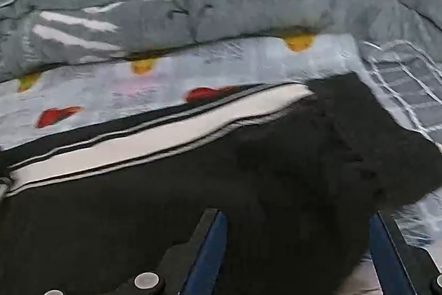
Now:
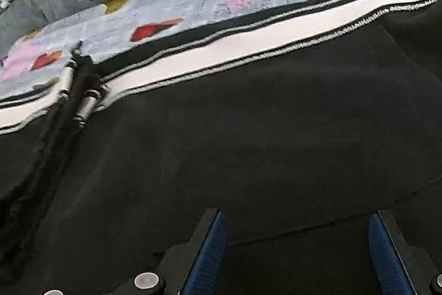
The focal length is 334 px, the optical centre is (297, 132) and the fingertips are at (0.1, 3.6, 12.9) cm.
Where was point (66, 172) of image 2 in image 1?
out of view
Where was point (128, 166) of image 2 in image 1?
[34, 251]
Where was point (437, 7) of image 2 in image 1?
[282, 123]
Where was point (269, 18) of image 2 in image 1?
[142, 123]
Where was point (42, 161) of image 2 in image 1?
out of view
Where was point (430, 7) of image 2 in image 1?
[276, 122]
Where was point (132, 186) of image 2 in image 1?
[38, 268]
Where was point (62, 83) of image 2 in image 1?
out of view
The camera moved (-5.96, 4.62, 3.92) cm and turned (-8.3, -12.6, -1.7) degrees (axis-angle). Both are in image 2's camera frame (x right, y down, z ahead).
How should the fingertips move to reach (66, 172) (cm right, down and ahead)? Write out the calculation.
Match in image 1: out of view, so can't triangulate
Estimated depth ≈ 19.1 cm
Right of the camera ≈ -16.1 cm
Down from the camera ≈ 2.8 cm
Offset = (right, down, depth) − fingertips = (-16.1, 2.8, 19.1) − (0.1, 3.6, 12.9) = (-16.2, -0.8, 6.2) cm
If I closed now, would that point be between the fingertips? no
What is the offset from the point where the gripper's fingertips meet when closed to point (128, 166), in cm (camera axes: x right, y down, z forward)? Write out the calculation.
Match in image 1: (34, 251)
Lens distortion: too large to triangulate
Estimated depth ≈ 17.2 cm
Right of the camera ≈ -9.6 cm
Down from the camera ≈ 2.0 cm
Offset = (right, down, depth) − fingertips = (-9.6, 2.0, 17.2) − (0.1, 3.6, 12.9) = (-9.7, -1.6, 4.3) cm
If I closed now, would that point be between the fingertips? no
